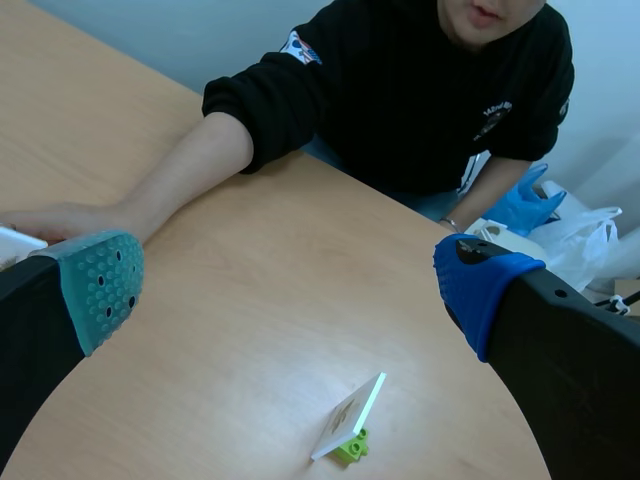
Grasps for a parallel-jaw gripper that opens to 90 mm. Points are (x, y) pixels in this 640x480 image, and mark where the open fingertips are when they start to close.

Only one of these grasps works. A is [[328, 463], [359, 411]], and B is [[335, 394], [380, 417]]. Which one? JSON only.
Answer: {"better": "B", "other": "finger_hits_object"}

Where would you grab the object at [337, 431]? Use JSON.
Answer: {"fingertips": [[343, 396], [369, 422]]}

